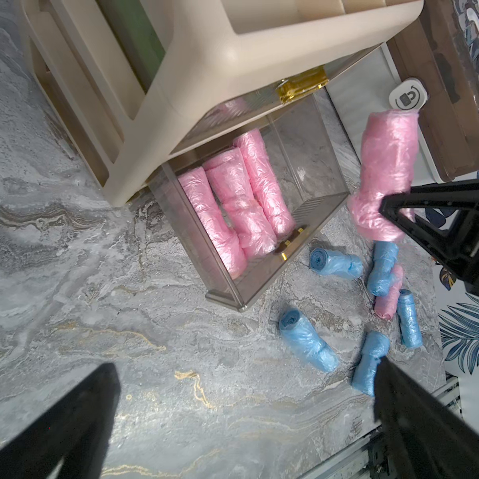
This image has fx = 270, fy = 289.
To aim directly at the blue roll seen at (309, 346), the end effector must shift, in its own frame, down.
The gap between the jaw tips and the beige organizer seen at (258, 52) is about 11.0 centimeters.
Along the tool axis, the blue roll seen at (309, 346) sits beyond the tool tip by 20.7 centimeters.
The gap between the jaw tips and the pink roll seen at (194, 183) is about 17.2 centimeters.
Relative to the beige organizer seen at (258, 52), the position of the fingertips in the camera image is lower.
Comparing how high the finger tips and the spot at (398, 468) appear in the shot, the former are higher.
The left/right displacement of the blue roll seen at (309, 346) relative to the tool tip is 8.7 centimeters to the right.
